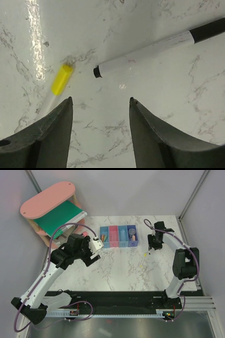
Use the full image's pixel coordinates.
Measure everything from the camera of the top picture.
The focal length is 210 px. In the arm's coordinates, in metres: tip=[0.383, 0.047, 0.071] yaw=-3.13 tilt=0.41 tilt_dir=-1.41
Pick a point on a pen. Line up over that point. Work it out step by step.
Pen: pixel (161, 47)
Spot straight below the gripper: (104, 75)
Error right in the image ≈ 0.050 m
Error up in the image ≈ 0.026 m
Image right, in the arm's axes = (cos(yaw), sin(yaw)) = (cos(-3.13), sin(-3.13)) = (-1.000, -0.012)
Image up, in the arm's axes = (-sin(yaw), cos(yaw)) = (0.012, -1.000)
Move = error right * image right + error up * image up = 0.050 * (-1.000, -0.012) + 0.026 * (0.012, -1.000) = (-0.050, -0.027) m
Goal = tip + move = (0.383, 0.047) + (-0.050, -0.027) = (0.333, 0.020) m
Length of the move = sqrt((-0.050)^2 + (-0.027)^2) = 0.057 m
Lined up before moving (within 0.02 m)? 0.057 >= 0.02, so no
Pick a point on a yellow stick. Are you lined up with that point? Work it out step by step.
Yellow stick: pixel (61, 80)
Spot straight below the gripper: (104, 75)
Error right in the image ≈ -0.042 m
Error up in the image ≈ -0.009 m
Image right, in the arm's axes = (cos(yaw), sin(yaw)) = (cos(-3.13), sin(-3.13)) = (-1.000, -0.012)
Image up, in the arm's axes = (-sin(yaw), cos(yaw)) = (0.012, -1.000)
Move = error right * image right + error up * image up = -0.042 * (-1.000, -0.012) + (-0.009) * (0.012, -1.000) = (0.042, 0.010) m
Goal = tip + move = (0.383, 0.047) + (0.042, 0.010) = (0.425, 0.057) m
Length of the move = sqrt(0.042^2 + 0.010^2) = 0.043 m
Lined up (within 0.02 m)? 0.043 >= 0.02, so no
